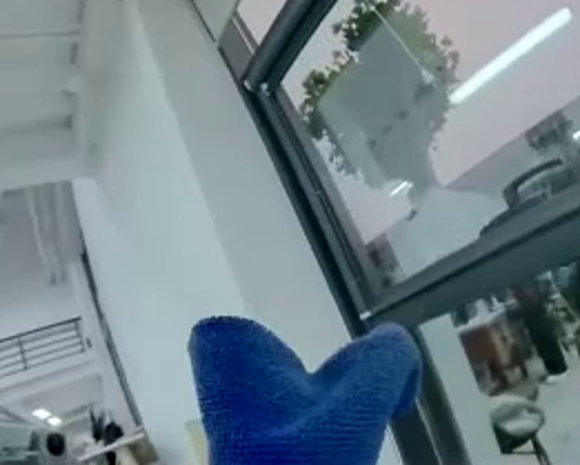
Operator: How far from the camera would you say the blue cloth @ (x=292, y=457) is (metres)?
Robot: 0.058 metres
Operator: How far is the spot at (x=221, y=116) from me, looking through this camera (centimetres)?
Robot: 102.1 centimetres
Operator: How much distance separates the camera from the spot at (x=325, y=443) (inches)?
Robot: 2.4 inches
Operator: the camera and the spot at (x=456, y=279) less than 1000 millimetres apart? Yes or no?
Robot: yes
